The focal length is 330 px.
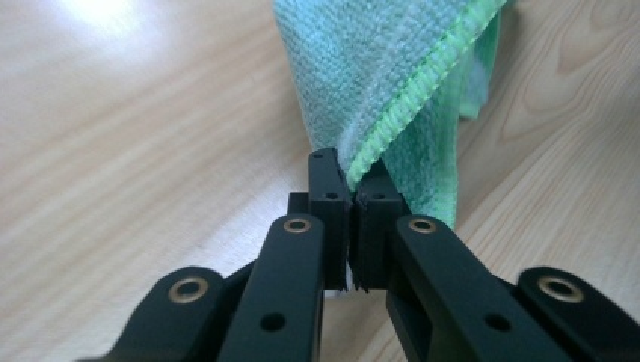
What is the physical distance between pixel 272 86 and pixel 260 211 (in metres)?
0.07

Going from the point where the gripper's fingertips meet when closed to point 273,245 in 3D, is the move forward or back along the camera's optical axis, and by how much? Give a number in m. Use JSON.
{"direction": "back", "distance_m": 0.039}

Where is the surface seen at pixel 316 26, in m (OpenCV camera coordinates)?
(-0.001, -0.050, 0.106)

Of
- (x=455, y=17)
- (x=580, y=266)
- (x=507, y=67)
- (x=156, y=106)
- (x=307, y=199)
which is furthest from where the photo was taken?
(x=507, y=67)

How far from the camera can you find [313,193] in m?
0.08

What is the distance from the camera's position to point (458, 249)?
0.220ft

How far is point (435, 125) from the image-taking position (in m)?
0.11

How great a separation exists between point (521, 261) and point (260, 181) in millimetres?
106

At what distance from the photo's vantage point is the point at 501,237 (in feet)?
0.42

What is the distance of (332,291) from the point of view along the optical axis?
114mm

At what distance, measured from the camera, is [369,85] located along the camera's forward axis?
0.323 feet

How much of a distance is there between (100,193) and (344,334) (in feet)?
0.34

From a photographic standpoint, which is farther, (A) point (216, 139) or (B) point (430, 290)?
(A) point (216, 139)

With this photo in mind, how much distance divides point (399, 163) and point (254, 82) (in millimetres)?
87

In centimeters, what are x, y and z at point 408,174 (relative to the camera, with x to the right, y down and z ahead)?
(3.0, -0.2, 11.3)

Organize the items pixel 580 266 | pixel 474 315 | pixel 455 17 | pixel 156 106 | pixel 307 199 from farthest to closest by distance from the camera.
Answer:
pixel 156 106 → pixel 580 266 → pixel 307 199 → pixel 455 17 → pixel 474 315

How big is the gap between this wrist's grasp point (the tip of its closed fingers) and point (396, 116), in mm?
28

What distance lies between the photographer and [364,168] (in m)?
0.10

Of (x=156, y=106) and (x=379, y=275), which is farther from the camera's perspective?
(x=156, y=106)

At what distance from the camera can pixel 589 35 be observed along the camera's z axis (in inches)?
7.92

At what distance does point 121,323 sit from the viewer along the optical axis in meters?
0.10

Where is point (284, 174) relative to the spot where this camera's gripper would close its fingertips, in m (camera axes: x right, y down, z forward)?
(-0.019, 0.002, 0.029)

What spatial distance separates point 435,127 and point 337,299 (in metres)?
0.07

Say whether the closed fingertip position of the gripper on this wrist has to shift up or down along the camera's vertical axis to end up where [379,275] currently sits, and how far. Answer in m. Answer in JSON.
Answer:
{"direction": "down", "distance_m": 0.029}

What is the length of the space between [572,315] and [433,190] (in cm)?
6.3

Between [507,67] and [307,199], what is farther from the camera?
[507,67]

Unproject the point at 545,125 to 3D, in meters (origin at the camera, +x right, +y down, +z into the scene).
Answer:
(0.111, -0.027, 0.161)
